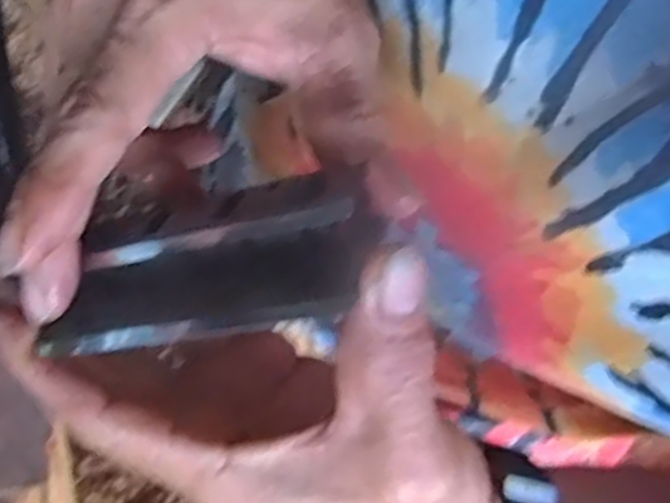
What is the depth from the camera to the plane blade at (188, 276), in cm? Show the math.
Edges: (77, 285), (379, 243)
Real span parallel to the image plane: about 8.9 cm
Span in pixels = sqrt((379 - 77)^2 + (285 - 243)^2) = 305 px
Focal length: about 870 px
Distance = focal length * real span / span in pixels = 870 * 8.9 / 305 = 25.4 cm
